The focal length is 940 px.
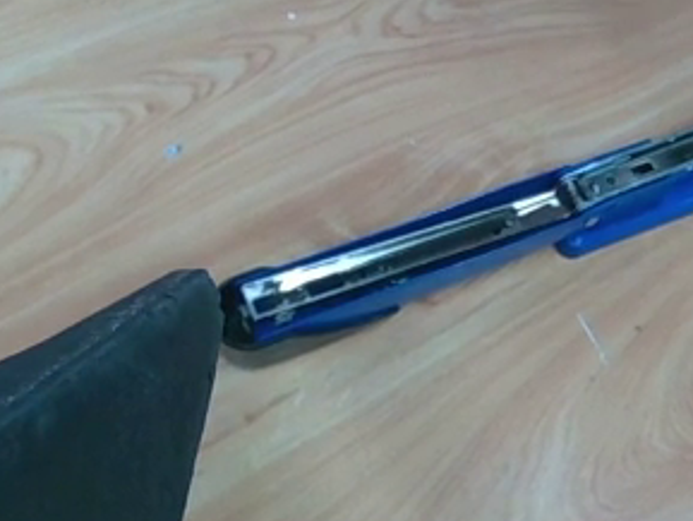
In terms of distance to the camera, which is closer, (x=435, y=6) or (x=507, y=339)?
(x=507, y=339)

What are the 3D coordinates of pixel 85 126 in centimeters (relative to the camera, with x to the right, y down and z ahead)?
(-9.8, -5.1, 36.8)

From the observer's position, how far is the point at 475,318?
0.35m

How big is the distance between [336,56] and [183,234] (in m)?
0.10

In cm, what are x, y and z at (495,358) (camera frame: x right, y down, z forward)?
(5.5, 3.6, 34.7)

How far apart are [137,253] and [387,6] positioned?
157mm

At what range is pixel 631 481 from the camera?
0.33m

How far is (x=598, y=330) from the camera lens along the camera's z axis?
0.36 metres

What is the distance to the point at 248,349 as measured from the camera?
317 mm

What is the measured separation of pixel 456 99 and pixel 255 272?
129 mm

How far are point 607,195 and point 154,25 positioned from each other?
0.647 ft

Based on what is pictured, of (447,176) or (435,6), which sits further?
(435,6)

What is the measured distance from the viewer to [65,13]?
1.276ft

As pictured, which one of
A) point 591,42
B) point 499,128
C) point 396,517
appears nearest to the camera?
point 396,517

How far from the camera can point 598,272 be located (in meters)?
0.37

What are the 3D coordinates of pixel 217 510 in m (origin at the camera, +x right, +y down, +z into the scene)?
(-0.040, 0.079, 0.314)

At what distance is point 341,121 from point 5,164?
0.412 feet

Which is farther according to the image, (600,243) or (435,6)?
(435,6)

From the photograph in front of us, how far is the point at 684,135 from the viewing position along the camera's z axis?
375 millimetres

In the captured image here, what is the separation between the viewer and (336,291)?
327 mm

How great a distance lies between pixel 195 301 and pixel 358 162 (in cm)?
23.5

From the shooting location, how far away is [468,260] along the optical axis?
1.119ft

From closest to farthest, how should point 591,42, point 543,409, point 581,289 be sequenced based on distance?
point 543,409
point 581,289
point 591,42
